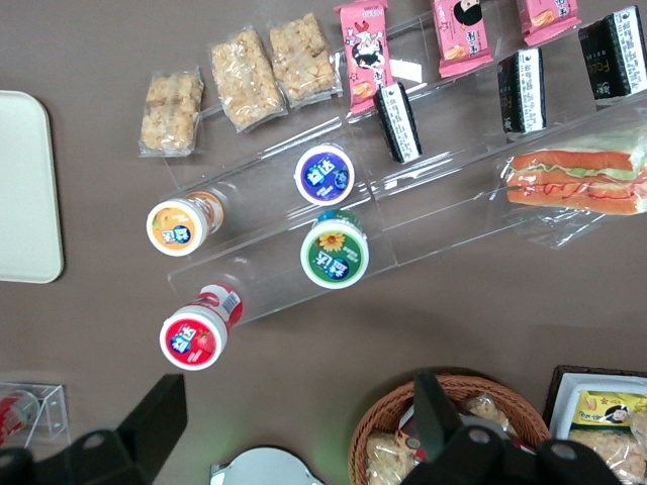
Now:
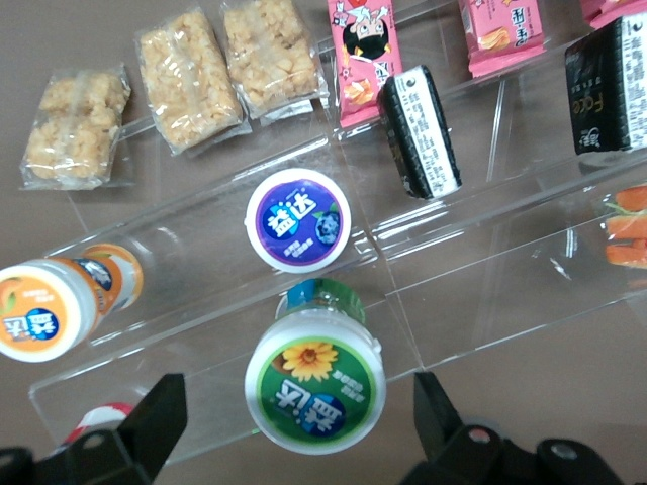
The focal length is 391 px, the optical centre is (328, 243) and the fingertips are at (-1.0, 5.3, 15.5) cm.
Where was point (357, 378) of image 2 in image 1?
[354, 250]
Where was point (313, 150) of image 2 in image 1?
[332, 130]
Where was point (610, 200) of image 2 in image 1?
[510, 164]
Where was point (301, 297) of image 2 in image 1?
[326, 217]
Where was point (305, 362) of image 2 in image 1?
[330, 242]
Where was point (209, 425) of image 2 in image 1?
[272, 298]
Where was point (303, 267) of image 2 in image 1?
[327, 202]
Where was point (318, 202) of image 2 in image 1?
[336, 165]
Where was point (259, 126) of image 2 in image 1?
[293, 111]
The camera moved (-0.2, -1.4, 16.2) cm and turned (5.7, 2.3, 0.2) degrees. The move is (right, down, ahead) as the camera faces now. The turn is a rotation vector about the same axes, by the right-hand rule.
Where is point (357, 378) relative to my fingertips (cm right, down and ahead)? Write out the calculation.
Match in image 1: (354, 250)
Lens distortion: small
With the camera's turn undone = (354, 250) rotated by (-5.7, -2.3, -0.2) degrees = (338, 289)
Disparity in y = 289 - 378 = -89 px
Pixels from centre = 289 - 243 = 46 px
Depth = (focal length * move down - pixels from centre * move ahead) / disparity = (391 * (-1.4) - 46 * 16.2) / (-89) = (-547.4 - 745.2) / (-89) = -1292.6 / (-89) = 14.5 cm
Right of the camera = (x - centre x) * depth / focal length = (357 - 328) * 14.5 / 391 = 1.1 cm
Down from the camera = (y - centre y) * depth / focal length = (378 - 243) * 14.5 / 391 = 5.0 cm
Offset = (right, down, depth) - fingertips = (1.1, 5.0, 14.5) - (-1.0, 5.3, 15.5) = (2.1, -0.3, -1.0) cm
Between the fingers? maybe
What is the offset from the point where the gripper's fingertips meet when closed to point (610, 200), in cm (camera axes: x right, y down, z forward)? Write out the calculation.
Match in image 1: (510, 164)
Lens distortion: small
With the camera's turn undone = (510, 164) rotated by (-5.7, -2.3, -0.2) degrees = (489, 204)
Disparity in x = 489 - 610 = -121 px
Pixels from centre = 489 - 328 = 161 px
Depth = (focal length * move right - pixels from centre * move ahead) / disparity = (391 * (-0.2) - 161 * 16.2) / (-121) = (-78.2 - 2608.2) / (-121) = -2686.4 / (-121) = 22.2 cm
Right of the camera: about 16.2 cm
Down from the camera: about -2.5 cm
Offset = (right, down, depth) - fingertips = (16.2, -2.5, 22.2) - (-1.0, 5.3, 15.5) = (17.2, -7.8, 6.7) cm
Between the fingers? no
